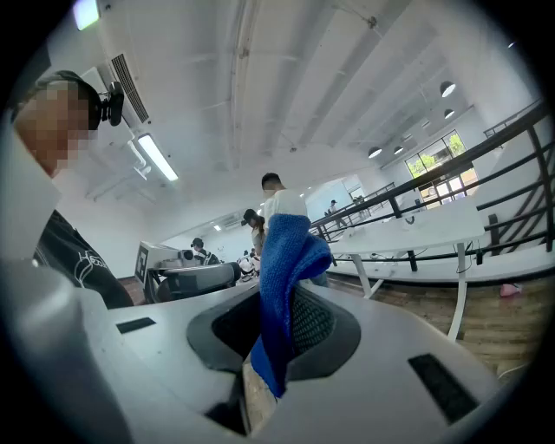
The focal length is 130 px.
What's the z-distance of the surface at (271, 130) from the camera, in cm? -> 323.3 centimeters.
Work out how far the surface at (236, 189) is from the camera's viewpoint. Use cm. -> 397.9 centimeters.
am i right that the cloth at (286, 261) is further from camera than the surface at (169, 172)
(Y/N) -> N.
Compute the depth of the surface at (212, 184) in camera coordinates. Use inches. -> 146.5 inches.
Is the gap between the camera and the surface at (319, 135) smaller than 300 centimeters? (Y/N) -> N.
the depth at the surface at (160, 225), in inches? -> 122.2 inches.
